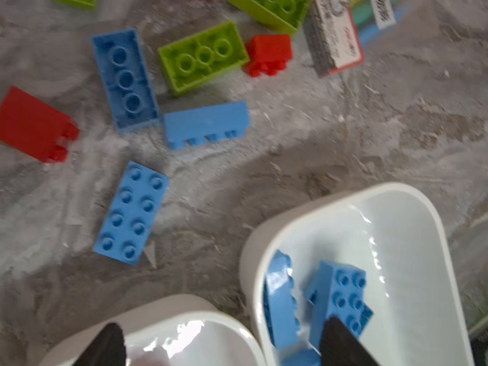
For a loop over y counting down from height-1 in top-left-origin pixel coordinates, which is reached first, the small blue lego at pixel [210, 123] or the blue brick at pixel [135, 202]?
Answer: The blue brick
If the camera were centred on the small blue lego at pixel [210, 123] and should pan to centre the blue brick at pixel [135, 202], which pan direction would be an error, left or right?
Answer: Right
If y counts upward from the bottom of the image, does min(y of the blue brick at pixel [135, 202], y of the small blue lego at pixel [210, 123]) equal the y of the blue brick at pixel [135, 202]?
Answer: Yes
If a gripper meant to grasp the leftmost of the small red lego at pixel [29, 126] or the small blue lego at pixel [210, 123] in the image slipped onto the other one, which did it end up grasping?
Answer: The small blue lego
To keep the blue brick at pixel [135, 202] in view, which half of the photo should you cover, the left or right?
Answer: Right
